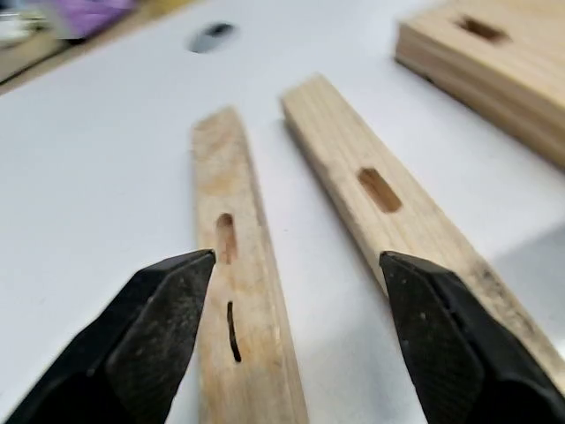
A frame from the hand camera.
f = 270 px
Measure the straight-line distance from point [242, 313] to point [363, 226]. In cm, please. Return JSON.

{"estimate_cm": 6.7}

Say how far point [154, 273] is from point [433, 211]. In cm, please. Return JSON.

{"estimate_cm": 11.5}

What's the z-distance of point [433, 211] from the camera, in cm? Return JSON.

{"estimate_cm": 12.2}

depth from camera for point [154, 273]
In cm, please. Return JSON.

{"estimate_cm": 7.0}

